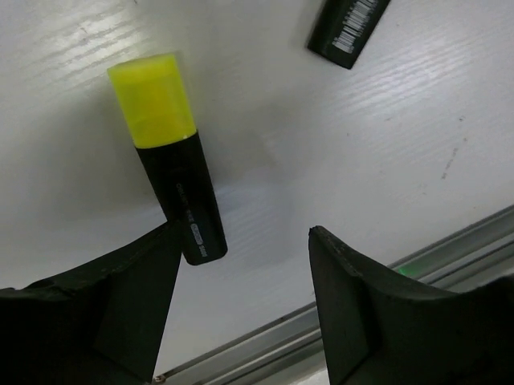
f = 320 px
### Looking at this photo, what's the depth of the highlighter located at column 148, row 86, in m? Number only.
0.119

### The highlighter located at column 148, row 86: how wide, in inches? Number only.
1.0

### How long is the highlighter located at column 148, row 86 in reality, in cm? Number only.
10.3

